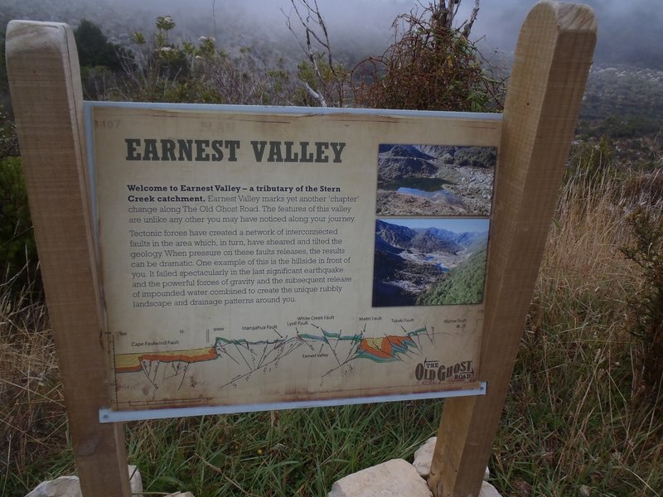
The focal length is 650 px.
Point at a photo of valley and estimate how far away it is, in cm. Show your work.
Position in the image: (435, 180)
Edge pixels: (378, 181), (493, 178)
Size in the image = √((493 - 378)² + (181 - 178)²) = 115 px
Physical size ≈ 17.4 cm
Depth = focal length × physical size / size in the image = 650 × 17.4 / 115 = 98.3 cm
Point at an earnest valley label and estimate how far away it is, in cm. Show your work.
Position in the image: (232, 150)
Edge pixels: (126, 148), (341, 151)
Size in the image = √((341 - 126)² + (151 - 148)²) = 215 px
Physical size ≈ 30.3 cm
Depth = focal length × physical size / size in the image = 650 × 30.3 / 215 = 91.6 cm
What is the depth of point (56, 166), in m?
0.841
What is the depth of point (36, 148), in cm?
83.4
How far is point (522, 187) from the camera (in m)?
0.972
